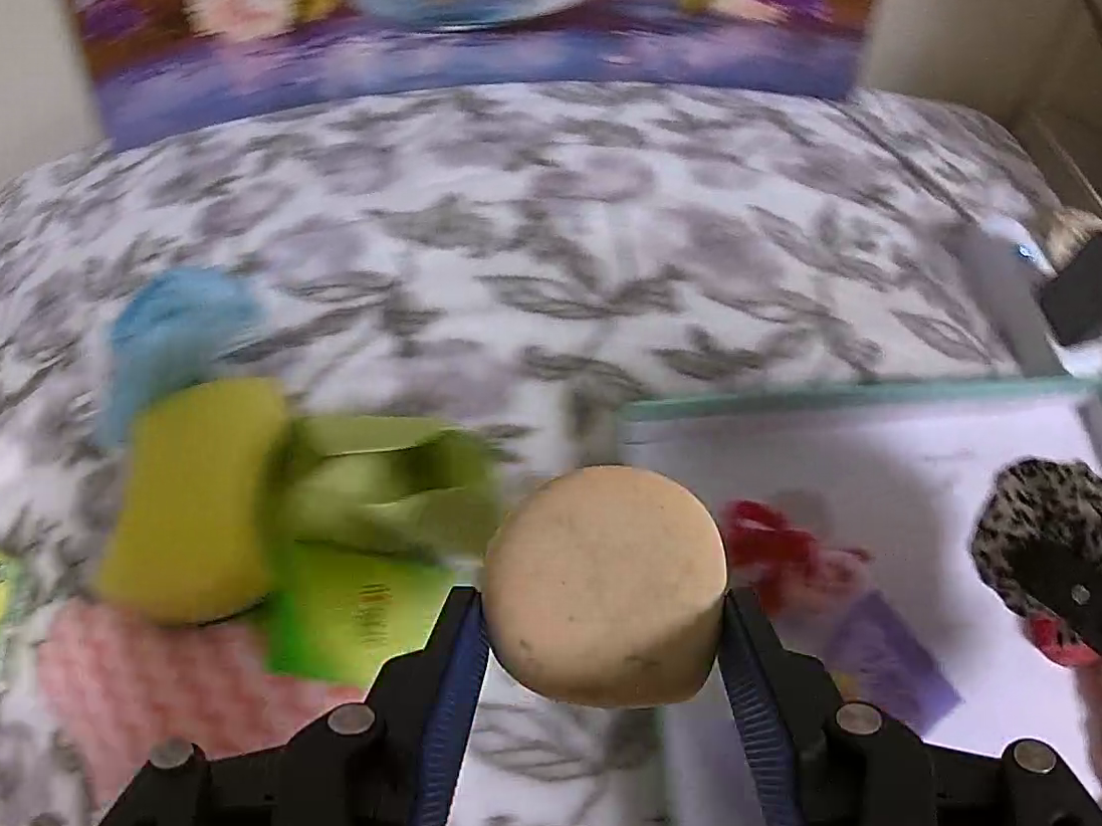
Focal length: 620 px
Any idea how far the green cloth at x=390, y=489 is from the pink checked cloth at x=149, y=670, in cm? 12.8 centimeters
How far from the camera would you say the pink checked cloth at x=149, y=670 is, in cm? 17.4 centimeters
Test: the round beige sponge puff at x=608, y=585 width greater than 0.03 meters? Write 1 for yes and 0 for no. 1
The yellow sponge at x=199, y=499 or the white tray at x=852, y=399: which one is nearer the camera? the yellow sponge
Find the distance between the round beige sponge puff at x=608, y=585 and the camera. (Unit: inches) 4.3 inches
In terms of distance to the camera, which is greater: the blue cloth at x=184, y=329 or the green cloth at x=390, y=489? the blue cloth
